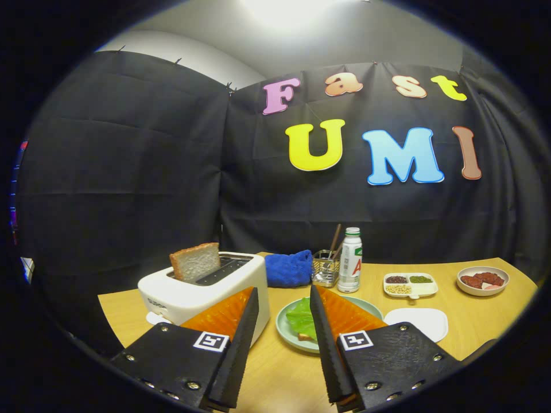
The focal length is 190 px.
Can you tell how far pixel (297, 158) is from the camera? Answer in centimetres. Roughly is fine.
93 centimetres
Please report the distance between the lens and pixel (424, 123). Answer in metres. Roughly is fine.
0.58 metres
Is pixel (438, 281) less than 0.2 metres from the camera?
Nope
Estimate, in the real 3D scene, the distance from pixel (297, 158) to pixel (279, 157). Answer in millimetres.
110 millimetres
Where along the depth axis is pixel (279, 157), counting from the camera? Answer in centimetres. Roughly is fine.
98 centimetres
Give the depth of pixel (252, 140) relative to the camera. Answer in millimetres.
1077 millimetres
